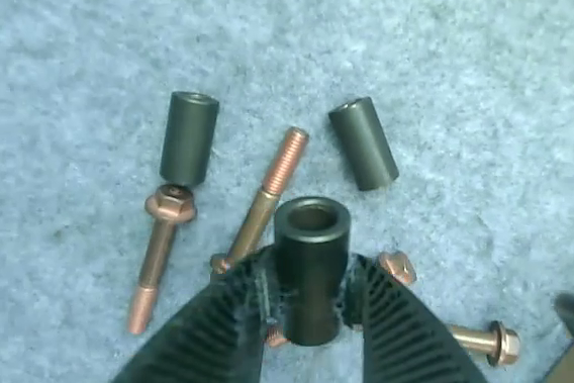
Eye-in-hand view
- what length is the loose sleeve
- 3.4 centimeters
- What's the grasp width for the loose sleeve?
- 1.7 centimeters
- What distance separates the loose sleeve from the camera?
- 17.2 centimeters
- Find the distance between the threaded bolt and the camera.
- 18.5 centimeters
